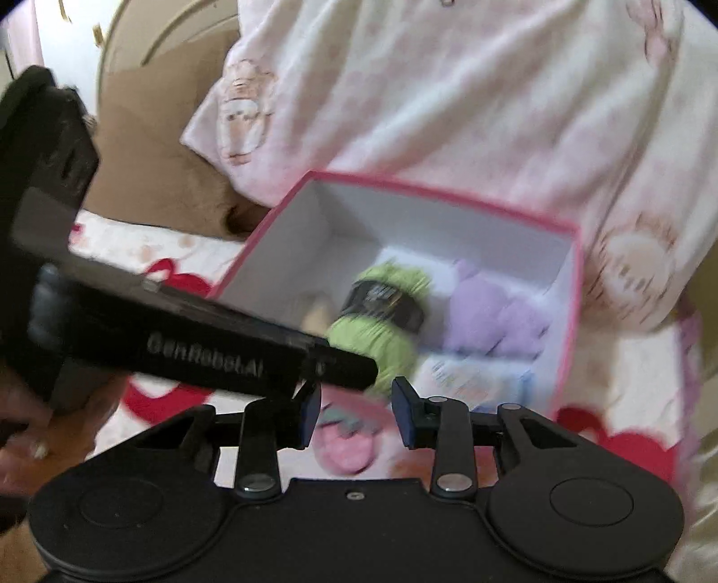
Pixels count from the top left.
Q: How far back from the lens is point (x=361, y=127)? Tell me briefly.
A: It's 31.0 cm away.
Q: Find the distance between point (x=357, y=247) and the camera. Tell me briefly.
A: 40.9 cm from the camera.
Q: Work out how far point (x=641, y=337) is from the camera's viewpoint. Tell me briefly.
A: It's about 27.7 cm away.
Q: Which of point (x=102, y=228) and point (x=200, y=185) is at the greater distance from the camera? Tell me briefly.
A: Point (x=102, y=228) is deeper.
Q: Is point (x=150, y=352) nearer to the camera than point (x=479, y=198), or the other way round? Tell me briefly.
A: That would be point (x=150, y=352).
